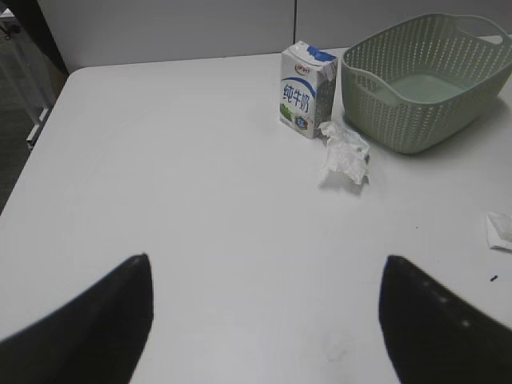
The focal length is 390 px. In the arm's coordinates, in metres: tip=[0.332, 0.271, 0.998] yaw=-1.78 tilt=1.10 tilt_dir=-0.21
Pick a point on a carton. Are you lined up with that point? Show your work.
Carton: at (307, 90)
Going straight down, the gripper lands: below the picture
Error right in the picture ≈ 0.061 m
Error up in the picture ≈ 0.358 m
Picture right, in the arm's axes = (cos(yaw), sin(yaw)) = (cos(-1.78), sin(-1.78)) = (-0.208, -0.978)
Picture up, in the arm's axes = (-sin(yaw), cos(yaw)) = (0.978, -0.208)
Move = error right · picture right + error up · picture up = 0.061 · (-0.208, -0.978) + 0.358 · (0.978, -0.208) = (0.337, -0.134) m
Target = tip + move = (0.332, 0.271) + (0.337, -0.134) = (0.669, 0.137) m
Distance to move = √(0.337² + (-0.134)²) = 0.363 m
Lined up (within 0.02 m)? 0.363 ≥ 0.02, so no
